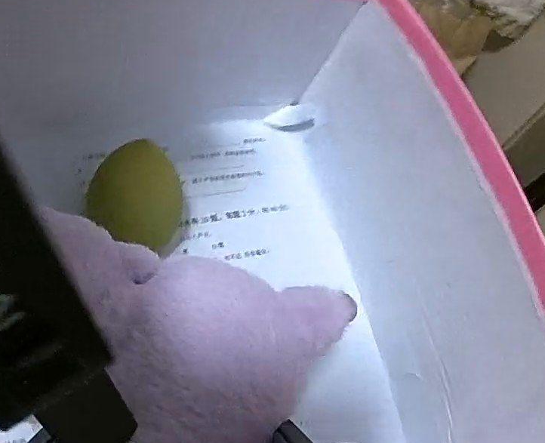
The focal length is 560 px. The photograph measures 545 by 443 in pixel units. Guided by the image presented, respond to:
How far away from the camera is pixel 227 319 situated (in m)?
0.138

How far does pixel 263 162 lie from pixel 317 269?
0.062 meters

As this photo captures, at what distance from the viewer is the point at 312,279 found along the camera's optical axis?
0.884 feet

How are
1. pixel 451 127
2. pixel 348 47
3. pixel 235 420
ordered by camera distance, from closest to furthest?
pixel 235 420, pixel 451 127, pixel 348 47

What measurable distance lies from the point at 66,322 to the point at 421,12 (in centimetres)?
93.2

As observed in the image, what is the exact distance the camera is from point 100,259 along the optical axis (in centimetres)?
15.4

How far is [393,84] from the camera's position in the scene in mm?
237

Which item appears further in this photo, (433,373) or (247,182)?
(247,182)

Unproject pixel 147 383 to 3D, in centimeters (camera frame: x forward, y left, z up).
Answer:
(12.7, 2.9, -3.8)

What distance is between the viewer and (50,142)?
9.61 inches

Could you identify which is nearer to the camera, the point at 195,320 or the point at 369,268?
the point at 195,320

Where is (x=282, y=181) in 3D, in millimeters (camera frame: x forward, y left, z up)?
(289, -5, 21)

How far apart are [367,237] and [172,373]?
0.519ft

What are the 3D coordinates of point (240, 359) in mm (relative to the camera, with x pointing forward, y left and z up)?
(133, 7, -33)

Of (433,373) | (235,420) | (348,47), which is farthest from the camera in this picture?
(348,47)

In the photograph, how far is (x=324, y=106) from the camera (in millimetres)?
283

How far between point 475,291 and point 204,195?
5.20 inches

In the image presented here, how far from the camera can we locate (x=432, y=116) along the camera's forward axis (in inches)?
8.70

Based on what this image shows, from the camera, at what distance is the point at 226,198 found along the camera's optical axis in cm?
27.2

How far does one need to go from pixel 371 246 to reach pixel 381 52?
90mm

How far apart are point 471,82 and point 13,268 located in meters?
1.211

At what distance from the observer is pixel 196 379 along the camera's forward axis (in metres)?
0.128

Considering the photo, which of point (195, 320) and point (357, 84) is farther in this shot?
point (357, 84)
